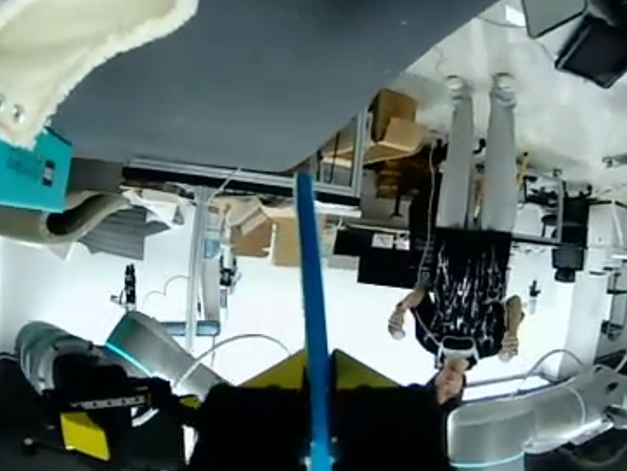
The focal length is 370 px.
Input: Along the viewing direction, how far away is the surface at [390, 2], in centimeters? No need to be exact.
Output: Close to 17 centimeters.
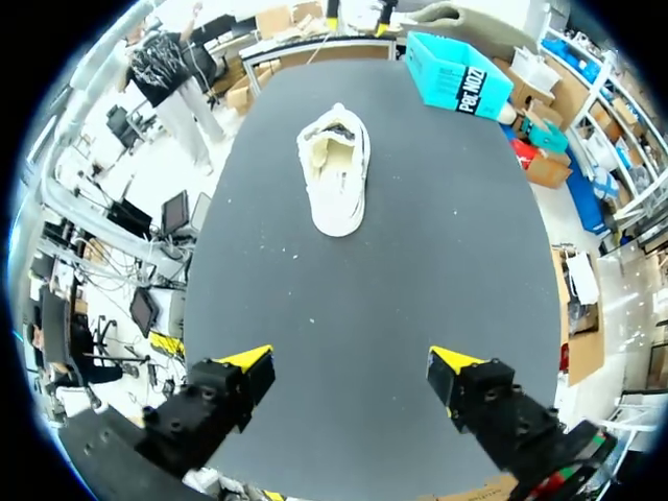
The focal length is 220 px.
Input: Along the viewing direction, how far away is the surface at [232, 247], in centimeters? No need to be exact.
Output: Close to 33 centimeters.
